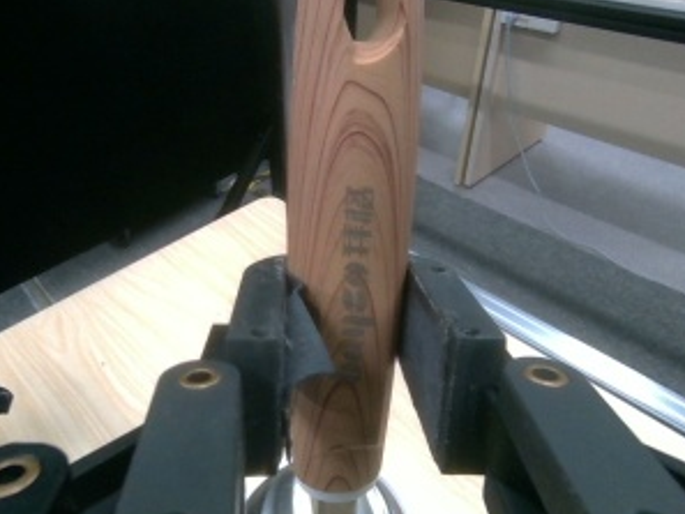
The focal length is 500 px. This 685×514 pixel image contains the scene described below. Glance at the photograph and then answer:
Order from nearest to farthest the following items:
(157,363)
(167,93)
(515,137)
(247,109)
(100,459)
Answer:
1. (100,459)
2. (157,363)
3. (167,93)
4. (247,109)
5. (515,137)

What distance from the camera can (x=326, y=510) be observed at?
115 millimetres

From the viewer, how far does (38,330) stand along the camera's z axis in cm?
53.9

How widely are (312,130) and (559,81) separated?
68.30 inches

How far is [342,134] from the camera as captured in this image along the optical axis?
8.3cm

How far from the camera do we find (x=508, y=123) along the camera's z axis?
80.16 inches

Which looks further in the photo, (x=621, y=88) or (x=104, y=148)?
(x=621, y=88)

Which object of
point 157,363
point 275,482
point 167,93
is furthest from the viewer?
point 167,93

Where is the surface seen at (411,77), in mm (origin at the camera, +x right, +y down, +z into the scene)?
(11, -29, 83)

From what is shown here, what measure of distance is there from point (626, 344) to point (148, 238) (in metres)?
1.517

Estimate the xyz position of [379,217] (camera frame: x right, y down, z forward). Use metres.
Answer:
(0.006, -0.007, 0.088)

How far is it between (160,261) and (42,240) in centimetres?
89.7

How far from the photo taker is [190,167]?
5.230ft

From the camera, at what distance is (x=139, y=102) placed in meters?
1.336

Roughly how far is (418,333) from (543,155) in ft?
7.818

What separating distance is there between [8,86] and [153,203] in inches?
21.73

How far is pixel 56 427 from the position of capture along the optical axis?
17.78 inches

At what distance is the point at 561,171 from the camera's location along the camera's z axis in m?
2.160

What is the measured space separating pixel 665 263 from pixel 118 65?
5.849ft

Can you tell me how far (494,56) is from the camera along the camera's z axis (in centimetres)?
170.2

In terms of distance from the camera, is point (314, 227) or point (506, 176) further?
point (506, 176)

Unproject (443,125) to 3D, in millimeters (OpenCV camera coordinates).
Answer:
(447, -588, 2293)
